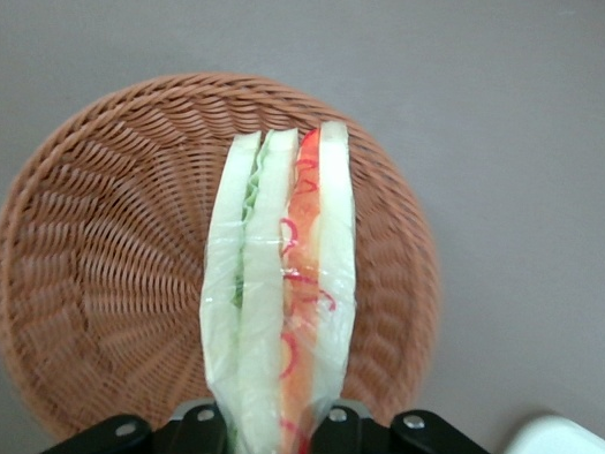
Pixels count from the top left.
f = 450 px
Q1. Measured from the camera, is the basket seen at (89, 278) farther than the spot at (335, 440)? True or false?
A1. True.

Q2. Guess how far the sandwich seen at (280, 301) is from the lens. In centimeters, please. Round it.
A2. 12 cm.

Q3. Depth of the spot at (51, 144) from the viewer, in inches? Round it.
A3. 11 in.

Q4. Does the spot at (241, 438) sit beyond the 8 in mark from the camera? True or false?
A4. False.

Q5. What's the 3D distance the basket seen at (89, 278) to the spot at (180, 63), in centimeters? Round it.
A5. 17 cm.

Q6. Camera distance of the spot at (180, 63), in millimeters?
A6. 324 mm.

